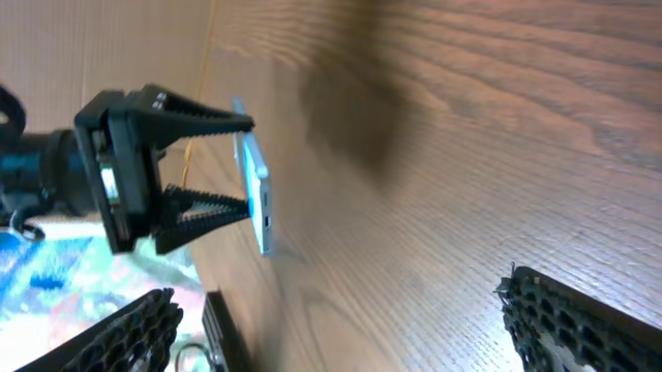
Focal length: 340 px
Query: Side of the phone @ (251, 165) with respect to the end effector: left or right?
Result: left
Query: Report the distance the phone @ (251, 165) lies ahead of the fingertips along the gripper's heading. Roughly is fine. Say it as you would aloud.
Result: one hundred twenty-four millimetres
